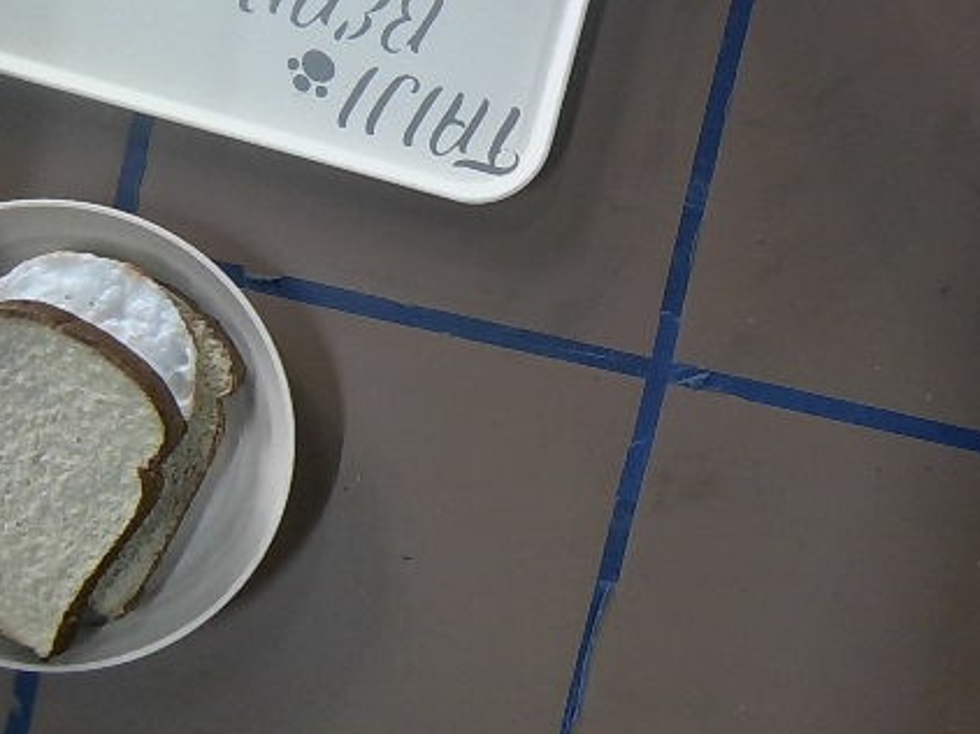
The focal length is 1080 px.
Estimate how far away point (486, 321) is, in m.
0.49
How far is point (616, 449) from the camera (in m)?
0.50
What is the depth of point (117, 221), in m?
0.45
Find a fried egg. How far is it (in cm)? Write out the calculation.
Location: (103, 289)
Edge pixels: (24, 262), (194, 362)
Span in the image = sqrt((194 - 24)^2 + (362 - 262)^2) = 197 px
Real span: about 7.8 cm
Depth = focal length * real span / span in the image = 1080 * 7.8 / 197 = 42.8 cm
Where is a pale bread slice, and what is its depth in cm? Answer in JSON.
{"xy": [217, 358], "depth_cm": 46.3}
